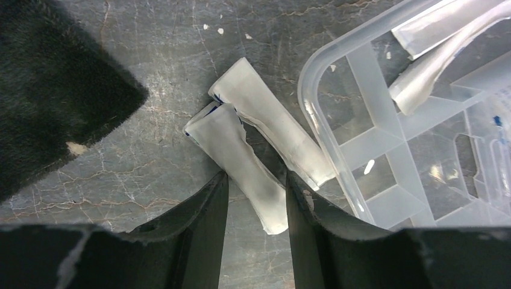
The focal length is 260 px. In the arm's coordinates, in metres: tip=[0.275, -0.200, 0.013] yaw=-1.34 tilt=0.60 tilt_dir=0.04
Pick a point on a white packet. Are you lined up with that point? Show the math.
White packet: at (241, 156)
Spot straight below the gripper: (256, 177)
Offset right in the image ~ -0.008 m
Offset up in the image ~ 0.015 m
Image right, in the arm's axes = (cos(yaw), sin(yaw)) = (cos(-1.34), sin(-1.34)) = (0.229, -0.973)
Image up, in the arm's axes = (-sin(yaw), cos(yaw)) = (0.973, 0.229)
Move = offset right * image right + offset up * image up = -0.008 * (0.229, -0.973) + 0.015 * (0.973, 0.229) = (0.013, 0.011) m
Goal = tip + move = (0.275, -0.200) + (0.013, 0.011) = (0.288, -0.189) m
Distance to move = sqrt(0.013**2 + 0.011**2) = 0.017 m
Lined up (within 0.02 m)? 0.017 < 0.02, so yes
